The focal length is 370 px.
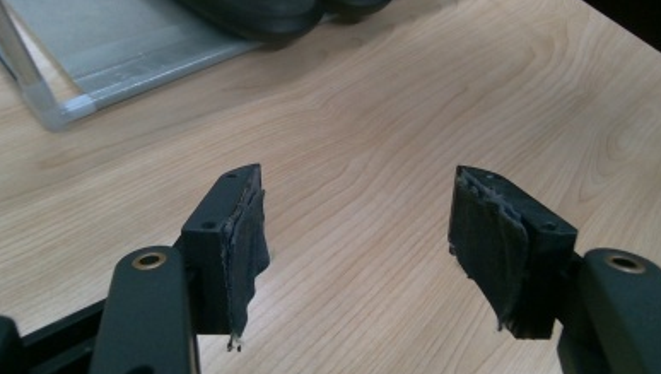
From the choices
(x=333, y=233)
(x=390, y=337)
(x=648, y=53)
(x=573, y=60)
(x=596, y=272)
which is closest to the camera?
(x=596, y=272)

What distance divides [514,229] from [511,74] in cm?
34.3

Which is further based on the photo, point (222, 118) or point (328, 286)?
point (222, 118)

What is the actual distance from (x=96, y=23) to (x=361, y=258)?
240 mm

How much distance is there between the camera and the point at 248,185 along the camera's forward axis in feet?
0.30

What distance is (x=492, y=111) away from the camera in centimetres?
32.2

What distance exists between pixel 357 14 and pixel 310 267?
0.22 metres

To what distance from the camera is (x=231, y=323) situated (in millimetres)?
74

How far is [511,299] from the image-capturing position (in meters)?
0.08

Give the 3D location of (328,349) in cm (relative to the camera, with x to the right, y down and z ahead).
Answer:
(-0.1, 8.0, 18.1)

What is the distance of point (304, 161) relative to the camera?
24.0 cm

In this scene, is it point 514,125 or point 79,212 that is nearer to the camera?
point 79,212

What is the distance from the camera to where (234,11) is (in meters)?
0.26

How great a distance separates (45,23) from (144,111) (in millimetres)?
97

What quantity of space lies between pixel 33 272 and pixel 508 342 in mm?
244

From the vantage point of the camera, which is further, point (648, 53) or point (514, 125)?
point (648, 53)

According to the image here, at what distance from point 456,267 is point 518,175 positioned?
0.355 feet

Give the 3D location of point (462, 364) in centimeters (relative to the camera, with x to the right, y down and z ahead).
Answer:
(6.9, 9.3, 19.5)

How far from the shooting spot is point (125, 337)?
0.170 ft

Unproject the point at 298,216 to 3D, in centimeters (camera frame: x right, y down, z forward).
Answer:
(-1.9, 1.7, 21.7)

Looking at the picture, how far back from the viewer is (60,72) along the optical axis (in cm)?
22.1

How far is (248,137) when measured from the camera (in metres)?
0.24

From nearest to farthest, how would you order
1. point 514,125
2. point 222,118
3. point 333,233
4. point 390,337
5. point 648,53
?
1. point 390,337
2. point 333,233
3. point 222,118
4. point 514,125
5. point 648,53
